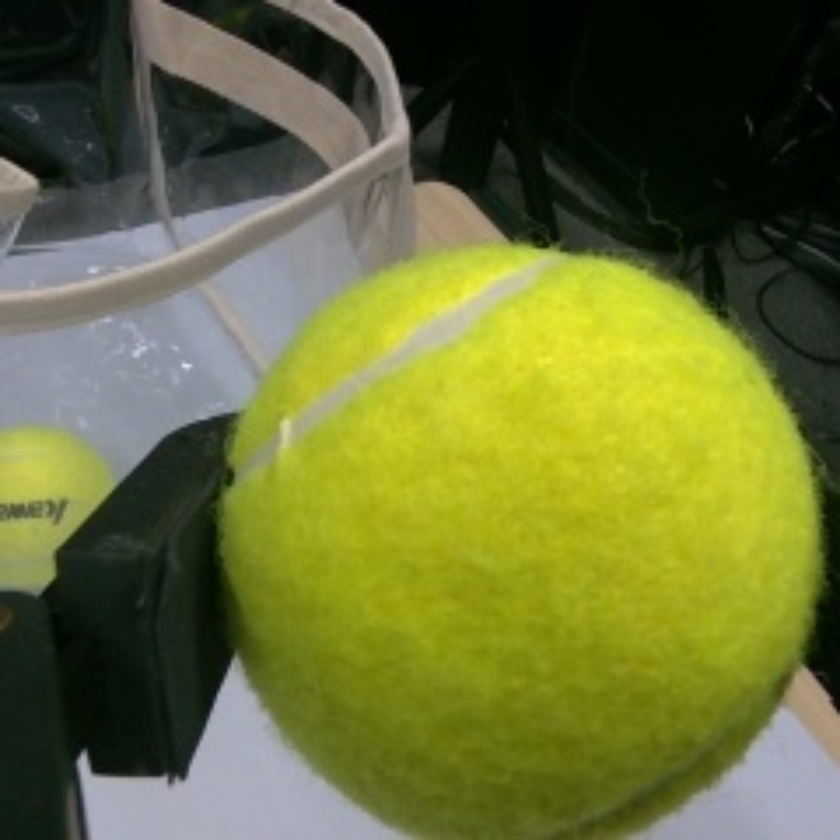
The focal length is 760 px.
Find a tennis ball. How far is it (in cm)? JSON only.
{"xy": [523, 551], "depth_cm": 6.6}
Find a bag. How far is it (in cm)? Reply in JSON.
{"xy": [85, 236], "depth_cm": 45.8}
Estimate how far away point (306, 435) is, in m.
0.074
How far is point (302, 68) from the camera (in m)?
0.324
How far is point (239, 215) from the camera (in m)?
0.497
